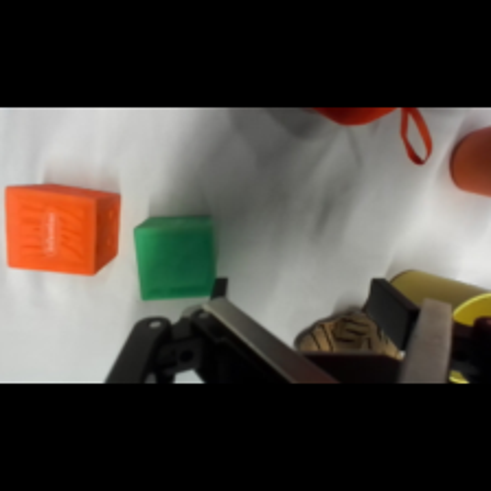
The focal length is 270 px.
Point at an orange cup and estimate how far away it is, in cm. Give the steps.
Position in the image: (472, 158)
Endpoints: (471, 134), (471, 191)
Size in pixels = 191 - 134 = 57 px
Actual size ≈ 5.0 cm
Depth = focal length * actual size / size in pixels = 270 * 5.0 / 57 = 23.7 cm
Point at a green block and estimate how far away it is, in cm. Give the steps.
Position in the image: (176, 257)
Endpoints: (138, 260), (212, 255)
Size in pixels = sqrt((212 - 138)^2 + (260 - 255)^2) = 74 px
Actual size ≈ 5.3 cm
Depth = focal length * actual size / size in pixels = 270 * 5.3 / 74 = 19.3 cm
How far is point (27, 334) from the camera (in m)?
0.248
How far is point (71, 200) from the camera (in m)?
0.174
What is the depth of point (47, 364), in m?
0.258
